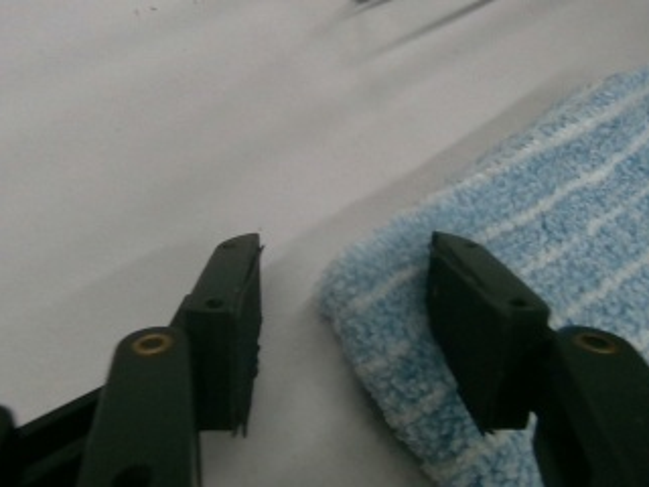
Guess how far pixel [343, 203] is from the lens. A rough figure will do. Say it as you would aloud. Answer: One hundred thirty-six millimetres
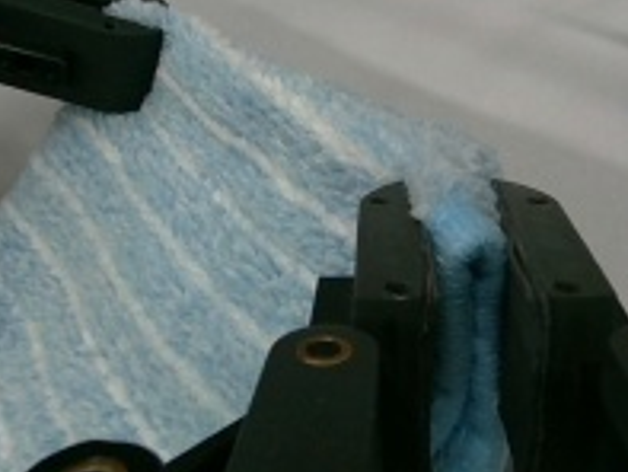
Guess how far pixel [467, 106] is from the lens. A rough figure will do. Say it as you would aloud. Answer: One hundred seventy-two millimetres
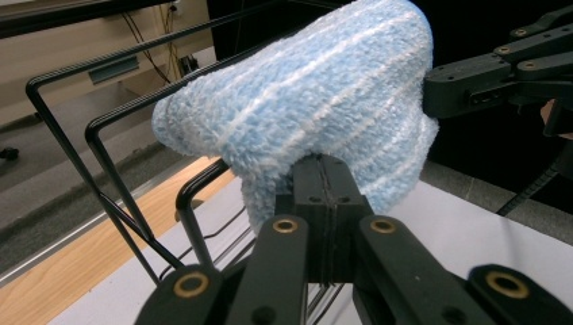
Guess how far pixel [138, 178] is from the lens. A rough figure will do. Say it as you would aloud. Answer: One thousand three hundred twenty millimetres
